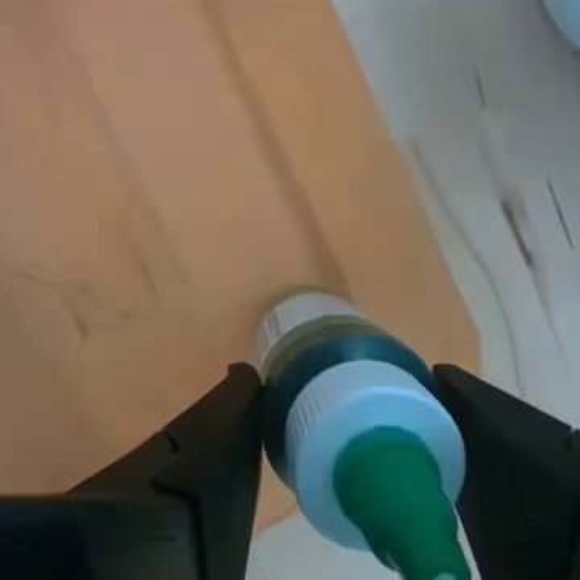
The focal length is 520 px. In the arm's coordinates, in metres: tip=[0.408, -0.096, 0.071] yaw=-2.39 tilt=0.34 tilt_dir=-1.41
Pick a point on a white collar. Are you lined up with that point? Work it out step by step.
White collar: pixel (335, 422)
Where the gripper would land: (348, 382)
Offset right in the image ≈ -0.010 m
Offset up in the image ≈ 0.001 m
Image right, in the arm's axes = (cos(yaw), sin(yaw)) = (cos(-2.39), sin(-2.39)) = (-0.731, -0.683)
Image up, in the arm's axes = (-sin(yaw), cos(yaw)) = (0.683, -0.731)
Move = offset right · image right + offset up · image up = -0.010 · (-0.731, -0.683) + 0.001 · (0.683, -0.731) = (0.008, 0.006) m
Target = tip + move = (0.408, -0.096) + (0.008, 0.006) = (0.416, -0.090) m
Length of the move = √(0.008² + 0.006²) = 0.010 m
Lined up (within 0.02 m)? 0.010 < 0.02, so yes
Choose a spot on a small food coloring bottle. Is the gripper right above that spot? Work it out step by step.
Small food coloring bottle: pixel (329, 379)
Where the gripper would land: (348, 382)
Offset right in the image ≈ -0.009 m
Offset up in the image ≈ 0.006 m
Image right, in the arm's axes = (cos(yaw), sin(yaw)) = (cos(-2.39), sin(-2.39)) = (-0.731, -0.683)
Image up, in the arm's axes = (-sin(yaw), cos(yaw)) = (0.683, -0.731)
Move = offset right · image right + offset up · image up = -0.009 · (-0.731, -0.683) + 0.006 · (0.683, -0.731) = (0.011, 0.002) m
Target = tip + move = (0.408, -0.096) + (0.011, 0.002) = (0.419, -0.094) m
Length of the move = √(0.011² + 0.002²) = 0.011 m
Lined up (within 0.02 m)? 0.011 < 0.02, so yes
